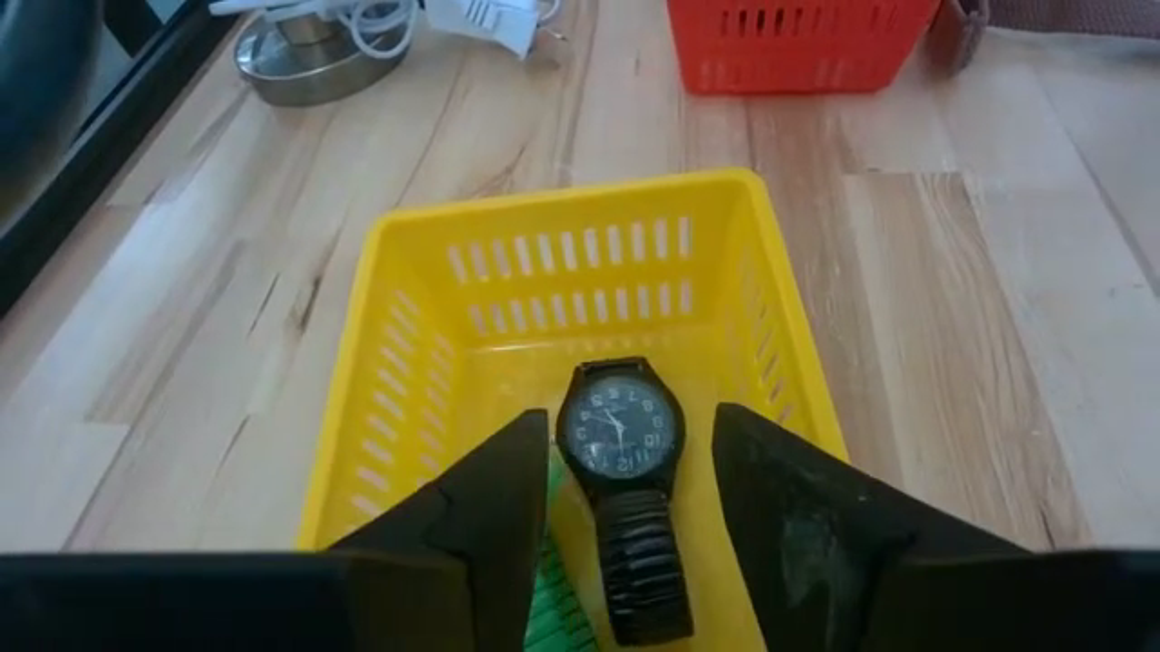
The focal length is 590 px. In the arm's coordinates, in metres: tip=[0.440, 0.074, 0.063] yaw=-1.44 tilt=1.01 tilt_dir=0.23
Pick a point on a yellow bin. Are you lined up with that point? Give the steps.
Yellow bin: pixel (517, 287)
Where the gripper would land if lowered vertically: (655, 521)
Error right in the image ~ -0.037 m
Error up in the image ~ 0.076 m
Image right, in the arm's axes = (cos(yaw), sin(yaw)) = (cos(-1.44), sin(-1.44)) = (0.130, -0.991)
Image up, in the arm's axes = (-sin(yaw), cos(yaw)) = (0.991, 0.130)
Move = error right * image right + error up * image up = -0.037 * (0.130, -0.991) + 0.076 * (0.991, 0.130) = (0.071, 0.047) m
Goal = tip + move = (0.440, 0.074) + (0.071, 0.047) = (0.511, 0.121) m
Length of the move = sqrt(0.071**2 + 0.047**2) = 0.085 m
Lined up (within 0.02 m)? 0.085 >= 0.02, so no
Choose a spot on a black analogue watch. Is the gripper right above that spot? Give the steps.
Black analogue watch: pixel (622, 419)
Where the gripper would land if lowered vertically: (655, 521)
Error right in the image ~ -0.007 m
Error up in the image ~ 0.031 m
Image right, in the arm's axes = (cos(yaw), sin(yaw)) = (cos(-1.44), sin(-1.44)) = (0.130, -0.991)
Image up, in the arm's axes = (-sin(yaw), cos(yaw)) = (0.991, 0.130)
Move = error right * image right + error up * image up = -0.007 * (0.130, -0.991) + 0.031 * (0.991, 0.130) = (0.030, 0.011) m
Goal = tip + move = (0.440, 0.074) + (0.030, 0.011) = (0.470, 0.085) m
Length of the move = sqrt(0.030**2 + 0.011**2) = 0.032 m
Lined up (within 0.02 m)? 0.032 >= 0.02, so no
